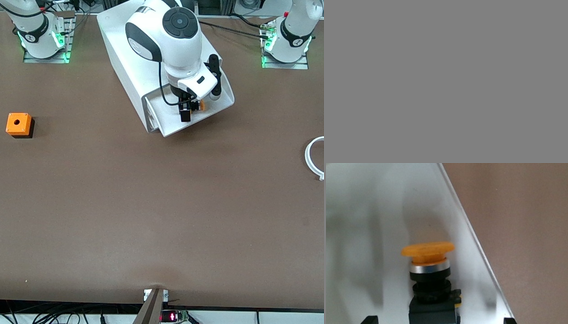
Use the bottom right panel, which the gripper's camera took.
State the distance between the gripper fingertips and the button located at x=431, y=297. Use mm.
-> 29mm
